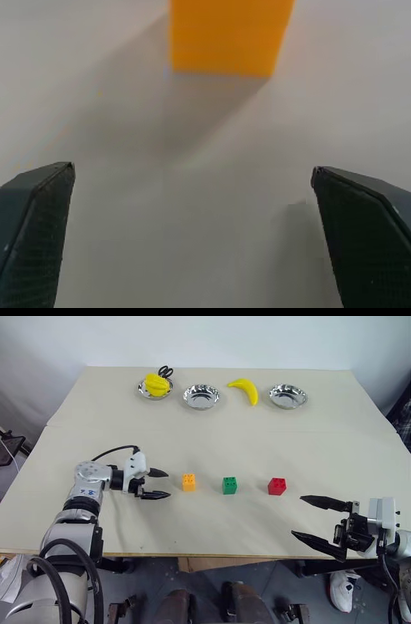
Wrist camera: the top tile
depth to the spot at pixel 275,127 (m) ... 0.124
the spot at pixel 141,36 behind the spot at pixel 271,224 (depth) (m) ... 0.033
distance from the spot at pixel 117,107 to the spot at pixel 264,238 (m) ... 0.056
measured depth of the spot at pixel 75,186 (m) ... 0.112
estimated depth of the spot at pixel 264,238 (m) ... 0.106
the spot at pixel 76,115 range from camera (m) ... 0.125
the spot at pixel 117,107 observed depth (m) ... 0.127
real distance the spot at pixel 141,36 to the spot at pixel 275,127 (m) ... 0.053
